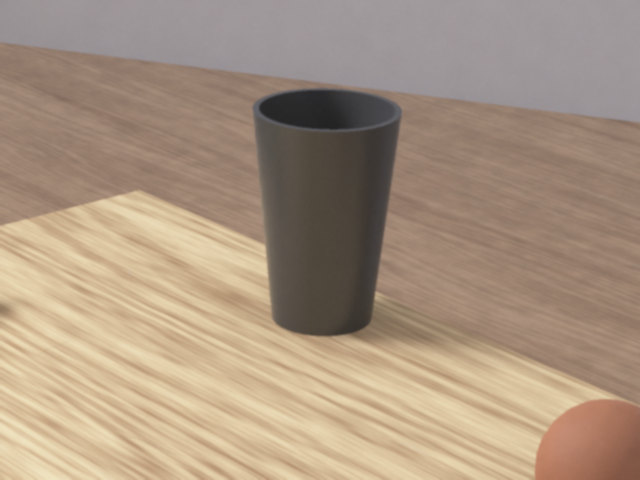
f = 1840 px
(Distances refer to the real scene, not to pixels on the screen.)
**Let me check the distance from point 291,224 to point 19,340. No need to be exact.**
145mm.

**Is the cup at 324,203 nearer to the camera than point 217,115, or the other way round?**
The cup at 324,203.

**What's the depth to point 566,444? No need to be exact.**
713mm.

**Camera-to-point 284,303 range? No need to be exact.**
917mm.

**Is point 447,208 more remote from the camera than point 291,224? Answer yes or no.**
Yes.

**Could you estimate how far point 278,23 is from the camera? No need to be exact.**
4579mm.

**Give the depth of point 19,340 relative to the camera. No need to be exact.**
903mm.

